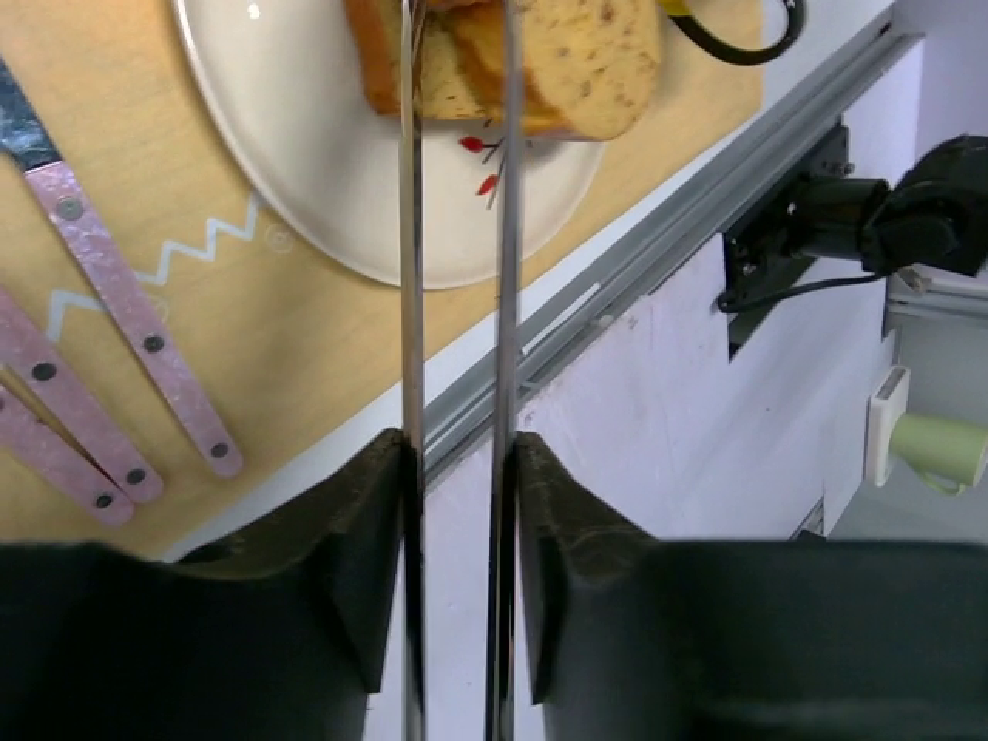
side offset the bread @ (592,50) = right 45 mm
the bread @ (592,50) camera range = 226 mm
